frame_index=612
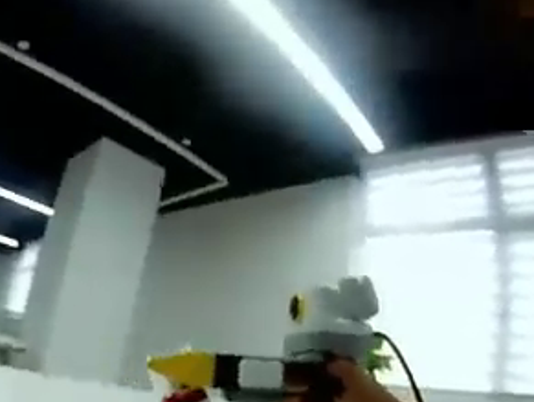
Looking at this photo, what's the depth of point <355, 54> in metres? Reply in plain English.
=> Measured from the camera, point <355, 54> is 2.45 meters away.
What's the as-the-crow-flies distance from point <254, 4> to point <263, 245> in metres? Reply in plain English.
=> Between point <254, 4> and point <263, 245>, the distance is 2.25 meters.
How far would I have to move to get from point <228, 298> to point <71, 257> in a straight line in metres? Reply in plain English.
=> Point <71, 257> lies at a distance from point <228, 298> of about 1.49 meters.
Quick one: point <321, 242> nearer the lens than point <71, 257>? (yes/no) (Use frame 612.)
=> No
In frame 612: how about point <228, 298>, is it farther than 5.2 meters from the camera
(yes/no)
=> No
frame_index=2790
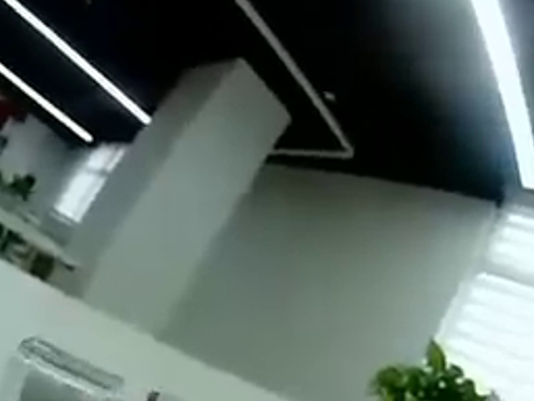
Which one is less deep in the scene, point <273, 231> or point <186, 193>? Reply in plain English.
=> Checking point <273, 231> against point <186, 193>, the one with less depth is point <186, 193>.
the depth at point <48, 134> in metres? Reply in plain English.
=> Measured from the camera, point <48, 134> is 5.46 meters away.
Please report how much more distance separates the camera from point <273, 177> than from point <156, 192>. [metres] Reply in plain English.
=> Compared with point <156, 192>, point <273, 177> is farther from the lens by 1.51 meters.
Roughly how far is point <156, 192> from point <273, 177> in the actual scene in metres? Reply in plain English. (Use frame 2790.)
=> The direct distance between point <156, 192> and point <273, 177> works out to 1.72 meters.
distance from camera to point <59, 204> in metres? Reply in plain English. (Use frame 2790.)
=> Point <59, 204> lies at roughly 5.48 meters from the camera.
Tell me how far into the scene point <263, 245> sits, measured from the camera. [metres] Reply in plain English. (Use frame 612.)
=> The camera is separated from point <263, 245> by 3.57 meters.
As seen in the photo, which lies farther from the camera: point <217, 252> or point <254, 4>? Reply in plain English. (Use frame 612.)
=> Comparing point <254, 4> and point <217, 252>, the more distant object is point <217, 252>.
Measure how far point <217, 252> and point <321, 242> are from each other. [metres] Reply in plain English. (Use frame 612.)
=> Straight-line distance, point <217, 252> to point <321, 242>: 1.18 meters.
